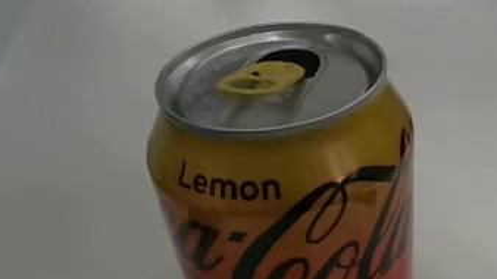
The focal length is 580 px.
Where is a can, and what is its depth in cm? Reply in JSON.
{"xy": [285, 240], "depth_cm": 12.1}
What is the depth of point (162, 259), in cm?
25.4
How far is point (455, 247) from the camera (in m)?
0.250
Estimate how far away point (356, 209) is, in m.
0.124
